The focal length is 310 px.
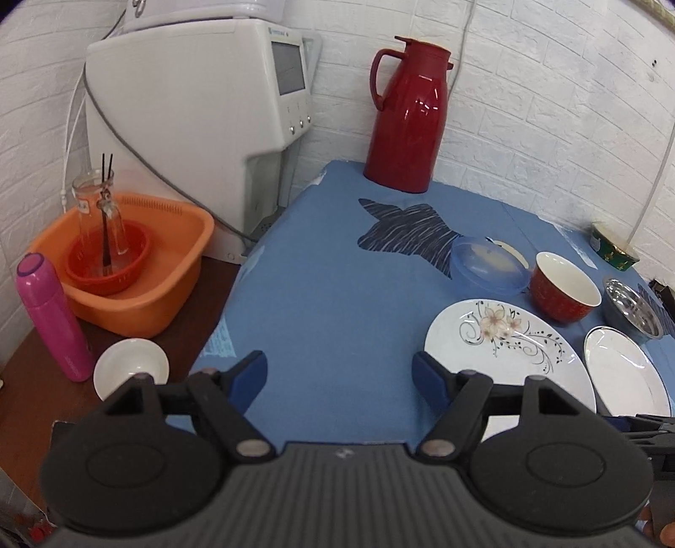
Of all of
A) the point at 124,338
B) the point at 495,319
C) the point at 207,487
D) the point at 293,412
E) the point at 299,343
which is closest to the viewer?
the point at 207,487

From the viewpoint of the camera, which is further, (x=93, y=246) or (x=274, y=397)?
(x=93, y=246)

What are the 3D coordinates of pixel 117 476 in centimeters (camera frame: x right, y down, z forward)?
(-4.6, 3.9, 4.0)

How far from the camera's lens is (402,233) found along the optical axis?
44.0 centimetres

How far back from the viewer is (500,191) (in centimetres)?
67.5

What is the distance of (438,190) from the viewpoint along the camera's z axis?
63.6cm

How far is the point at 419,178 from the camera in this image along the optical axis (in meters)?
0.58

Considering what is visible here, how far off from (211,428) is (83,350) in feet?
1.39

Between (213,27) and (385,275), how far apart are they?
45.0cm

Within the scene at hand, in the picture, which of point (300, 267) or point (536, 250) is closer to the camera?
point (300, 267)

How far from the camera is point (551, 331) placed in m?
0.28

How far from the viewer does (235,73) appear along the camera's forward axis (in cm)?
37.6

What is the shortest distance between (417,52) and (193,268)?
54.4 centimetres

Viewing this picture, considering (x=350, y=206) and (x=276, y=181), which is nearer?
(x=350, y=206)

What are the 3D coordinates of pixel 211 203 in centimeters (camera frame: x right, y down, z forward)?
(-25.0, -14.0, 52.4)

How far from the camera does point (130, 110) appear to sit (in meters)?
0.41

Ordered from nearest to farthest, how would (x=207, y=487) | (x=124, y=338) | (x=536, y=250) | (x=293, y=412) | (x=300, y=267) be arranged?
(x=207, y=487), (x=293, y=412), (x=300, y=267), (x=124, y=338), (x=536, y=250)

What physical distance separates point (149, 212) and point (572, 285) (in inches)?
29.02

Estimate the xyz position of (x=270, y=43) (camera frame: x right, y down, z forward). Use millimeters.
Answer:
(-119, -360, 368)

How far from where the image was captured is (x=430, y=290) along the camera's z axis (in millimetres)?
345

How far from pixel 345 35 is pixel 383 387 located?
25.84 inches

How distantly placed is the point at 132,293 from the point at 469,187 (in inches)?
29.12

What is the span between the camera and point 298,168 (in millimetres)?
709
